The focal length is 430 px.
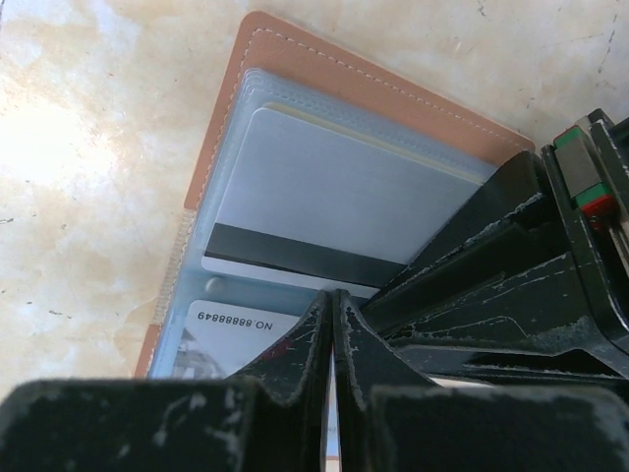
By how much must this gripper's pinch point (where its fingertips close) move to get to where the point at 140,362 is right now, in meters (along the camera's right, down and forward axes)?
(-0.067, 0.022, 0.002)

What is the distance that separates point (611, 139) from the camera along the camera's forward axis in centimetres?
9.8

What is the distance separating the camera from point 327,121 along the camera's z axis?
115 millimetres

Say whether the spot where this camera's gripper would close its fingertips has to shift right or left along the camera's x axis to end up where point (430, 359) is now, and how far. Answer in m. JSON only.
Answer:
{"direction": "right", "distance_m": 0.029}

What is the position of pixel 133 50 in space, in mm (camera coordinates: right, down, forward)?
(-45, -46, 109)

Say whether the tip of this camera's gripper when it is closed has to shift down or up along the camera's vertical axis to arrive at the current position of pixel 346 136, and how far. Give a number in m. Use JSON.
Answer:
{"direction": "up", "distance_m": 0.049}

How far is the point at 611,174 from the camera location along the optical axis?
0.092 m

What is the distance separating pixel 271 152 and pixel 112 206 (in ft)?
0.162

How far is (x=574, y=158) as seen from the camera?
0.104 metres

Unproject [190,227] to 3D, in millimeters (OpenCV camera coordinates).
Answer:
(-38, -3, 132)

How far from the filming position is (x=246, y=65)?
0.111 meters

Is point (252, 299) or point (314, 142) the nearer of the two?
point (314, 142)

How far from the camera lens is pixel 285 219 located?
0.409 ft

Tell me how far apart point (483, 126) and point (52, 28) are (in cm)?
12.4

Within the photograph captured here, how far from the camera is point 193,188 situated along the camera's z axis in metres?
0.127

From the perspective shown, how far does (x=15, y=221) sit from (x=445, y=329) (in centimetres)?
12.1

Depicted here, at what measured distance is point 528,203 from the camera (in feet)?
0.358

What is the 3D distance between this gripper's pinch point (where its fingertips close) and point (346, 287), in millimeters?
8

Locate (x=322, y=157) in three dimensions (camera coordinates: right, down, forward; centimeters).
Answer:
(0.3, -2.2, 11.8)

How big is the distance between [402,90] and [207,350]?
0.103 m

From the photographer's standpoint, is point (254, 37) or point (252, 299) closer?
point (254, 37)

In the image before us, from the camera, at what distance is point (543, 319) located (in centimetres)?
8.8
